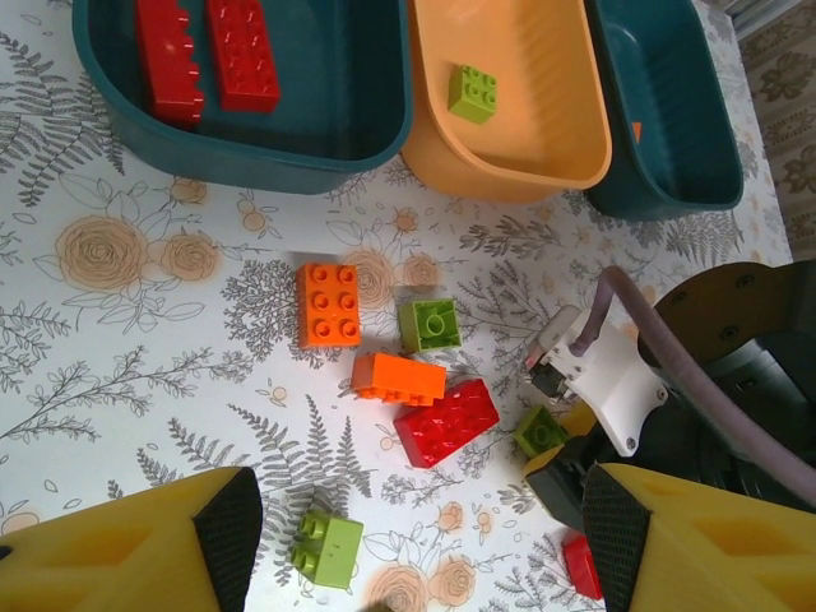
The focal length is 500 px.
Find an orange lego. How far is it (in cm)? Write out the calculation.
Location: (327, 286)
Endpoints: (326, 263), (329, 346)
Apparent span = √((329 - 326)² + (346 - 263)²) = 83 px
Real span ≈ 4.8 cm
Depth = focal length × real span / apparent span = 500 × 4.8 / 83 = 28.9 cm
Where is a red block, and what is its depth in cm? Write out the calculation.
Location: (437, 430)
Endpoints: (435, 401), (460, 447)
Apparent span = √((460 - 435)² + (447 - 401)²) = 52 px
Real span ≈ 3.2 cm
Depth = focal length × real span / apparent span = 500 × 3.2 / 52 = 30.8 cm
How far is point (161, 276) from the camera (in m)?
0.263
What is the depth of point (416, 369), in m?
0.291
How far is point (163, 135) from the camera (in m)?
0.215
